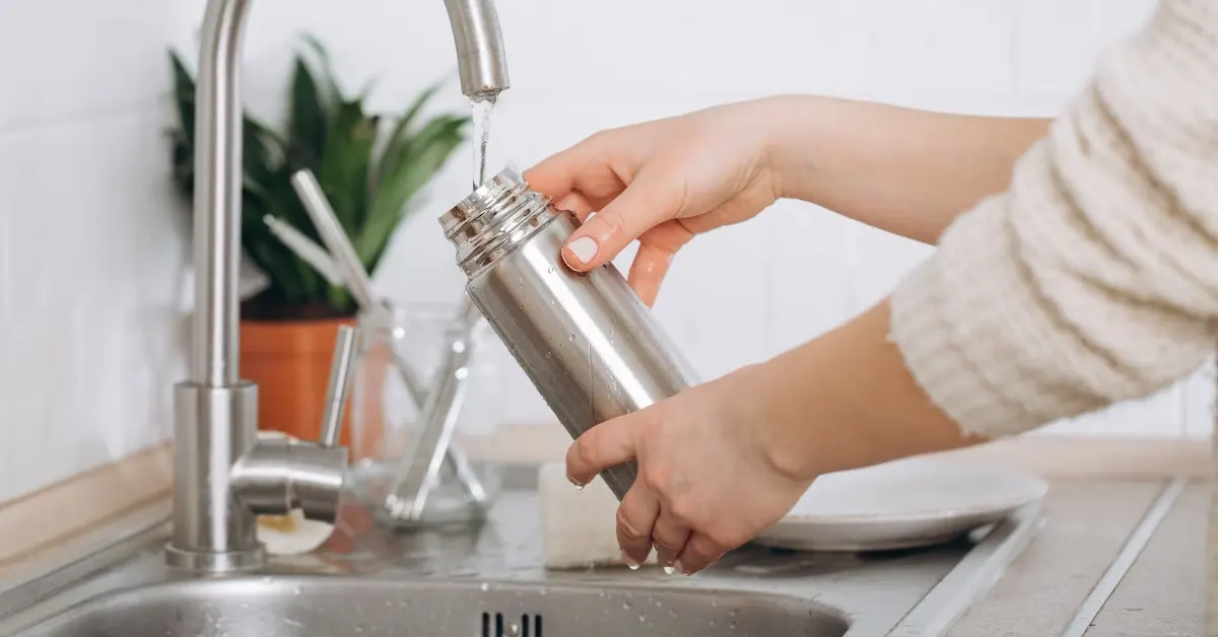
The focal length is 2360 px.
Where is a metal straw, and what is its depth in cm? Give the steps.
Position in the image: (400, 363)
Endpoints: (302, 170), (480, 504)
Apparent size = sqrt((480 - 302)^2 + (504 - 170)^2) = 378 px
True size ≈ 23.9 cm
Distance from the camera = focal length * true size / apparent size = 2360 * 23.9 / 378 = 149.2 cm
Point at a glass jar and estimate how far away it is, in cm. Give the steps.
Position in the image: (403, 413)
Endpoints: (410, 305), (422, 525)
Apparent size = sqrt((422 - 410)^2 + (525 - 305)^2) = 220 px
True size ≈ 14.3 cm
Distance from the camera = focal length * true size / apparent size = 2360 * 14.3 / 220 = 153.4 cm
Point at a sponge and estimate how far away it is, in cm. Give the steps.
Position in the image: (578, 522)
Endpoints: (543, 465), (604, 565)
Apparent size = sqrt((604 - 543)^2 + (565 - 465)^2) = 117 px
True size ≈ 6.9 cm
Distance from the camera = focal length * true size / apparent size = 2360 * 6.9 / 117 = 139.2 cm
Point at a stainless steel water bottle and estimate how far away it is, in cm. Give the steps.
Position in the image: (561, 313)
Endpoints: (471, 194), (634, 474)
Apparent size = sqrt((634 - 471)^2 + (474 - 194)^2) = 324 px
True size ≈ 16.0 cm
Distance from the camera = focal length * true size / apparent size = 2360 * 16.0 / 324 = 116.5 cm
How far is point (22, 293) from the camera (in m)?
1.406
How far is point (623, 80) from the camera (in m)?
1.678
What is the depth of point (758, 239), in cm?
167.6
